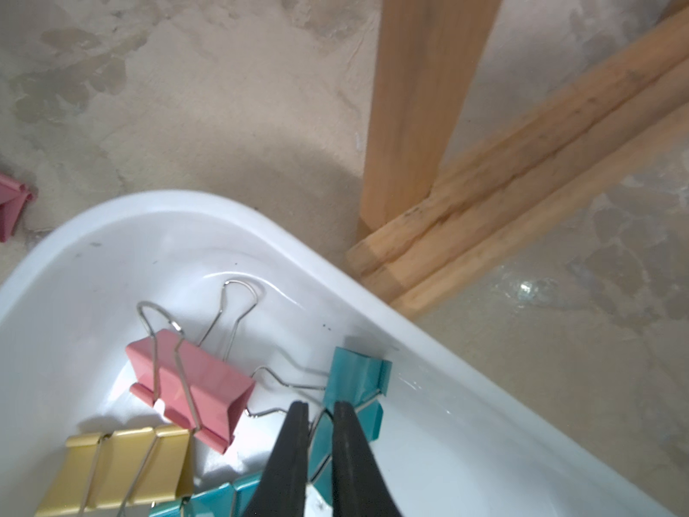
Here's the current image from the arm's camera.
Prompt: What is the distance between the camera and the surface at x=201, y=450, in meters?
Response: Its depth is about 0.129 meters.

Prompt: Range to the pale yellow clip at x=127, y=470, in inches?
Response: Roughly 4.5 inches.

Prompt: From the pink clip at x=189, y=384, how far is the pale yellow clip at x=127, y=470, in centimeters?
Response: Straight line: 4.3 centimeters.

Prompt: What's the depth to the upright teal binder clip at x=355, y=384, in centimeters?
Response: I'd estimate 11.8 centimeters.

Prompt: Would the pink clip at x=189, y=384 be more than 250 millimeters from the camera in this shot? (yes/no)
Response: no

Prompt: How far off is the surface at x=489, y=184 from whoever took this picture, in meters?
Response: It's roughly 0.098 meters from the lens.

